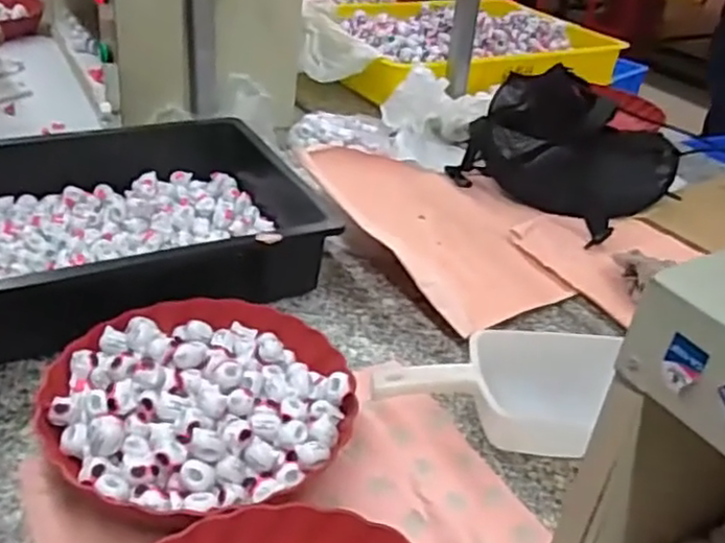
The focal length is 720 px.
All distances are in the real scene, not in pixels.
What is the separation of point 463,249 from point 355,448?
1.079 ft

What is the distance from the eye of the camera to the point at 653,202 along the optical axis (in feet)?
3.410

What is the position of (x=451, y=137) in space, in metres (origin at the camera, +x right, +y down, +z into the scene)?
(0.146, -0.219, 1.179)

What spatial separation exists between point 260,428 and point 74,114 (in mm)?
771

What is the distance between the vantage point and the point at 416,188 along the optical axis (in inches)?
38.57

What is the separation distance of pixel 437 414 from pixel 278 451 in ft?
0.524

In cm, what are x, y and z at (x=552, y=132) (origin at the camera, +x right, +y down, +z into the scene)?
(26.7, -19.7, 101.7)

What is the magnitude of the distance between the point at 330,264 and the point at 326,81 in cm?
54.0

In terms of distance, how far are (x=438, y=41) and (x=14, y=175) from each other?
863 mm

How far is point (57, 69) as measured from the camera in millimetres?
1261

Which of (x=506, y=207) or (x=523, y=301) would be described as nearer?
(x=523, y=301)

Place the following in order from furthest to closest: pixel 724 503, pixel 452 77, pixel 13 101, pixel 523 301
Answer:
pixel 452 77 → pixel 13 101 → pixel 523 301 → pixel 724 503

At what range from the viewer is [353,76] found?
1295 millimetres

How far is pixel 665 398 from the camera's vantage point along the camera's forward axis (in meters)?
0.360

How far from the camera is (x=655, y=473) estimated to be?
1.694 ft

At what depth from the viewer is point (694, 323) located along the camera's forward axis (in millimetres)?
339

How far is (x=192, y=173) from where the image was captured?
939 millimetres

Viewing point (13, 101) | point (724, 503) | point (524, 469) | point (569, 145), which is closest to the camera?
point (724, 503)

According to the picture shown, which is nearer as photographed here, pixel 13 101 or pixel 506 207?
pixel 506 207

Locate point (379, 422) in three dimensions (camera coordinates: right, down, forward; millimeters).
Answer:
(15, 132, 631)

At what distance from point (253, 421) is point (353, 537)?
0.434ft

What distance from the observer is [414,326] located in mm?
766
